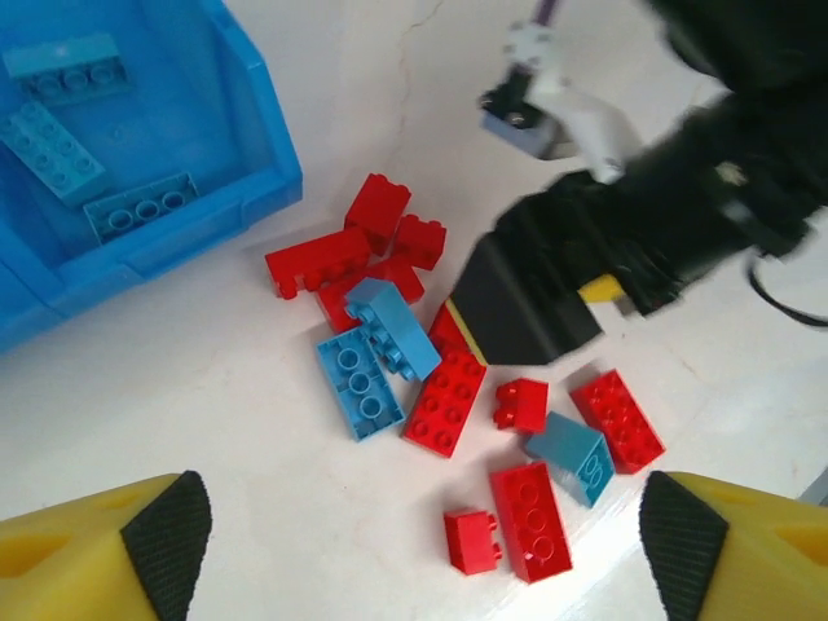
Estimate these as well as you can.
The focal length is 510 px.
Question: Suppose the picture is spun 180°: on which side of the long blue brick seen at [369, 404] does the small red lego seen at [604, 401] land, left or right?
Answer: Left.

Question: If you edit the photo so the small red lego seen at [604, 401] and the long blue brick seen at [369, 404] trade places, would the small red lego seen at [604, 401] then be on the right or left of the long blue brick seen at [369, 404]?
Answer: Left.

